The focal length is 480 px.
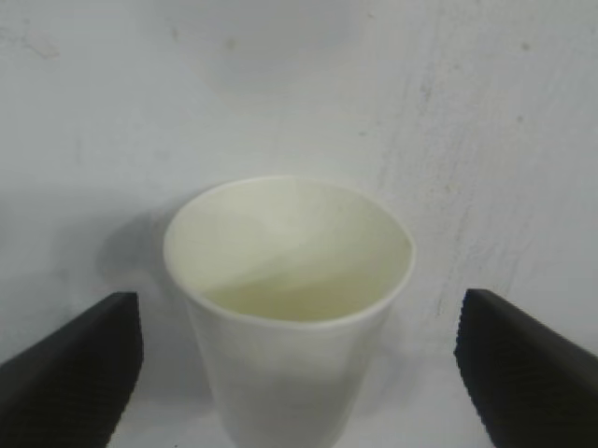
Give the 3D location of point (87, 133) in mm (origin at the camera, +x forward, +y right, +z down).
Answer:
(161, -72, -26)

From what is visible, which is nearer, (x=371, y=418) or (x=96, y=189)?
(x=96, y=189)

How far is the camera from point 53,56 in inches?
5.85

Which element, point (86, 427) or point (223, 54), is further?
point (223, 54)

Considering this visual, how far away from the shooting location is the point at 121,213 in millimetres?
176

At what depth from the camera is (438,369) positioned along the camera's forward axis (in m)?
0.260

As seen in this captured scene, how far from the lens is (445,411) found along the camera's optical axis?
279 mm

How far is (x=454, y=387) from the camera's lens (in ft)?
0.882

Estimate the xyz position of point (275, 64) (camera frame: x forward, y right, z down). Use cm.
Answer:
(15.6, -1.0, -4.7)

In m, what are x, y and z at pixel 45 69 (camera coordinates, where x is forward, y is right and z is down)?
(0.150, -0.080, -0.044)

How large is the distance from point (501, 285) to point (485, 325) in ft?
0.421

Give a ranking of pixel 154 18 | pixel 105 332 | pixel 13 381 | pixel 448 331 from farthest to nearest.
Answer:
pixel 448 331, pixel 154 18, pixel 105 332, pixel 13 381

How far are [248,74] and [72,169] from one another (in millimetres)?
69

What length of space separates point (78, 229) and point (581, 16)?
186 millimetres

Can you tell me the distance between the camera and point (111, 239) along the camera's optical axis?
181 millimetres

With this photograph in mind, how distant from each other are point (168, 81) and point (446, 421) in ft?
0.801

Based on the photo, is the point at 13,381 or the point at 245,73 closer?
the point at 13,381

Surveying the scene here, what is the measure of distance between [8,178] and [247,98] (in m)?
0.086

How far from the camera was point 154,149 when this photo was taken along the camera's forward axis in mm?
166

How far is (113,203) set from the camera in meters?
0.174

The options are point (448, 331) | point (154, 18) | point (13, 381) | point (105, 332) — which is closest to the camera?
point (13, 381)

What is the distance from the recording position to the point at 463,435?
29.0 cm

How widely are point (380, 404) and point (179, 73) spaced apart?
20.9cm
